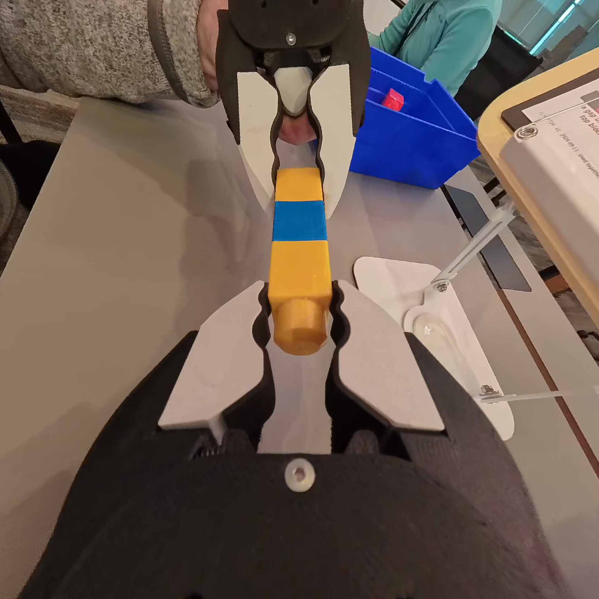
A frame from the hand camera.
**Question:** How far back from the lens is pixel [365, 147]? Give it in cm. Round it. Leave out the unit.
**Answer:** 37

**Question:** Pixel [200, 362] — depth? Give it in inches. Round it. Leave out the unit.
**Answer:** 3

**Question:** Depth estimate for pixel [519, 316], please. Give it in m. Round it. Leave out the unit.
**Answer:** 0.40

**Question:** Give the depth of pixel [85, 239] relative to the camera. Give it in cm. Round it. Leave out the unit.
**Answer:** 21

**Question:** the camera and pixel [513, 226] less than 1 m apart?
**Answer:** No.

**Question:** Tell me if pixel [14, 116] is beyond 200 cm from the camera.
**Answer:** No.

